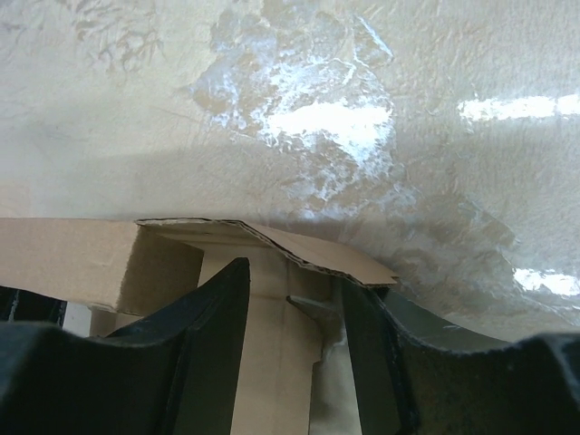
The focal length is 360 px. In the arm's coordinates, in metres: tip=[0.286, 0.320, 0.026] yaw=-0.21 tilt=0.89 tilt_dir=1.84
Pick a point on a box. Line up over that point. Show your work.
Box: at (130, 267)
Going straight down, the gripper lands at: (308, 259)
Error right in the picture ≈ -0.032 m
Error up in the picture ≈ 0.006 m (measured parallel to the ground, though from here the point appears below the landing spot)
Picture right, in the arm's axes = (cos(yaw), sin(yaw)) = (cos(-0.21), sin(-0.21)) = (0.978, -0.208)
Picture up, in the arm's axes = (-sin(yaw), cos(yaw)) = (0.208, 0.978)
Move = error right * picture right + error up * picture up = -0.032 * (0.978, -0.208) + 0.006 * (0.208, 0.978) = (-0.030, 0.013) m
New position = tip + move = (0.286, 0.320) + (-0.030, 0.013) = (0.256, 0.333) m
Distance to move = sqrt((-0.030)^2 + 0.013^2) = 0.033 m
Lined up to begin with (within 0.02 m)? 0.033 >= 0.02, so no
